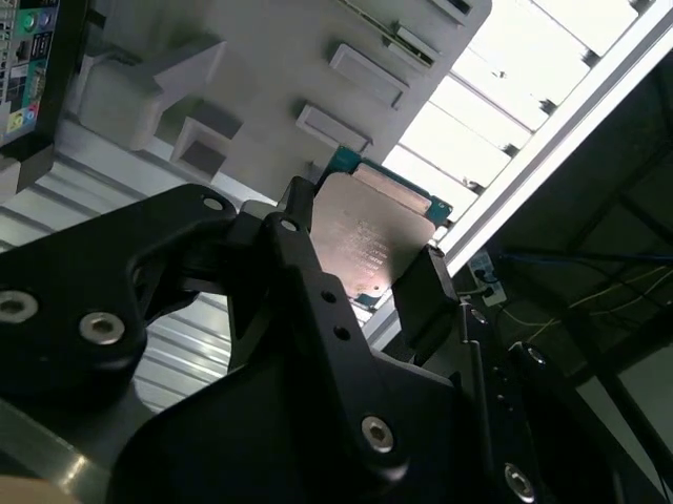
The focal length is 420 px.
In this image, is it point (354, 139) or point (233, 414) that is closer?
point (233, 414)

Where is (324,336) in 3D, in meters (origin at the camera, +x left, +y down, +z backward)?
(0.002, 0.015, -0.073)

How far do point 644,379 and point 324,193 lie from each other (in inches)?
54.44

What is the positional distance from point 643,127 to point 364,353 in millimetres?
1354

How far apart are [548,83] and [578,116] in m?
0.036

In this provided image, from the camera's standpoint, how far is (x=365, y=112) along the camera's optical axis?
30.8cm

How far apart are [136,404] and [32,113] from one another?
12.74 inches

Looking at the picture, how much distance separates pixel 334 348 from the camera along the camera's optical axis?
0.072 metres

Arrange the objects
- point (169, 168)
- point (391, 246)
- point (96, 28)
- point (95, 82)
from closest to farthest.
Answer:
point (391, 246)
point (95, 82)
point (96, 28)
point (169, 168)

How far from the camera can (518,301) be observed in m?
1.445

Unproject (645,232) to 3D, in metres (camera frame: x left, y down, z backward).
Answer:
(-0.953, -0.053, -1.265)

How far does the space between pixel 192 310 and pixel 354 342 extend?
1.276 ft

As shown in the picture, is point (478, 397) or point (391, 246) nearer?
point (478, 397)

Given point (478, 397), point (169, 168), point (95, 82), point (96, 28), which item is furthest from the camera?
point (169, 168)

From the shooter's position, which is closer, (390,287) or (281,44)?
(390,287)

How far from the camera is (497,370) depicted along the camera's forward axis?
0.094 meters

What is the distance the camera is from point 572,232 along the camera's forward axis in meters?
1.268

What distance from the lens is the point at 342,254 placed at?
0.148m

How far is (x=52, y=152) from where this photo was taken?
32.2 centimetres

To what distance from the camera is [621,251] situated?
1.301m

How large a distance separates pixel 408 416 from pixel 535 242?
4.466 feet

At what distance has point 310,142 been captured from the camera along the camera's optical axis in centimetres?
32.3

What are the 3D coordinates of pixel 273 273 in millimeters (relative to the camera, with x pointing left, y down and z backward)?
(14, 5, -92)
